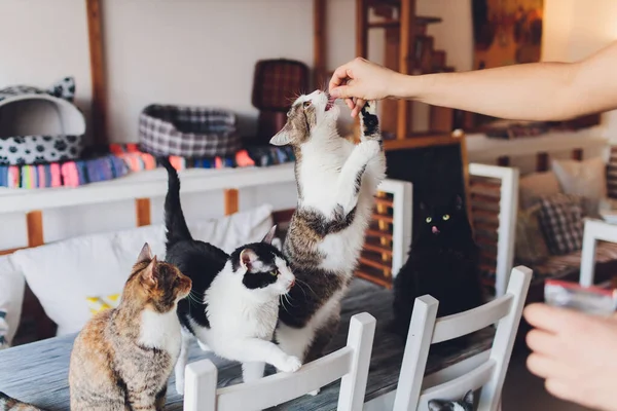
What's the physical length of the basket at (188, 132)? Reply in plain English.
Roughly 0.39 m at its longest.
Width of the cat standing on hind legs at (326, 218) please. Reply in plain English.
Approximately 0.18 m.
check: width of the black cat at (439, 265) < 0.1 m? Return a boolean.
false
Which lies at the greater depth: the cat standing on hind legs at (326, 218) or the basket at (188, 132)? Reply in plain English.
the basket
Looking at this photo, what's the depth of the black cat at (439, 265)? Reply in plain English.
2.38 m or so.
